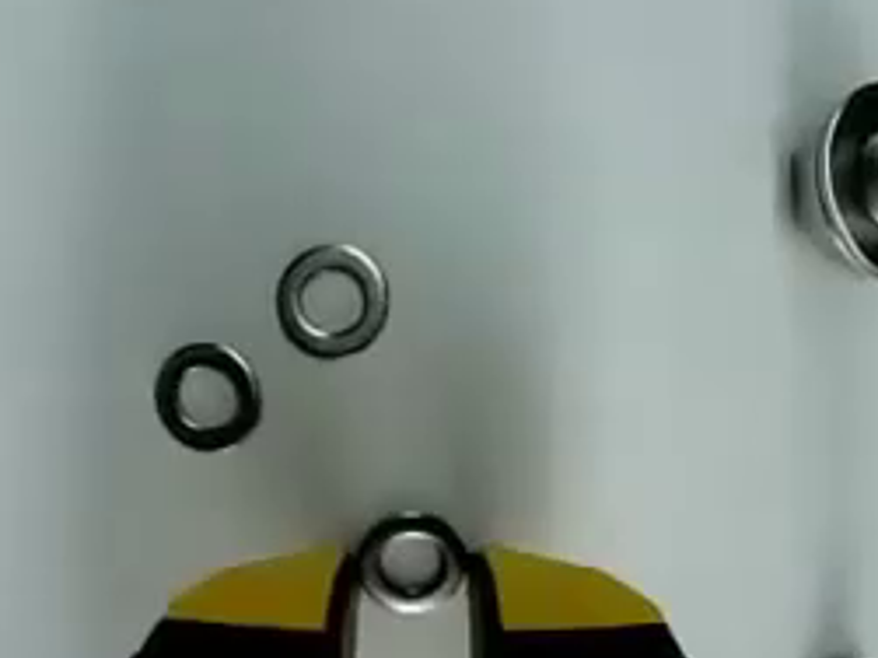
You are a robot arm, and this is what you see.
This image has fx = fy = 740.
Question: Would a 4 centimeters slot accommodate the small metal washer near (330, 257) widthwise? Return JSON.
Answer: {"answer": true}

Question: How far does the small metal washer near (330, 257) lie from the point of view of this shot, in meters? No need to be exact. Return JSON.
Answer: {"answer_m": 0.13}

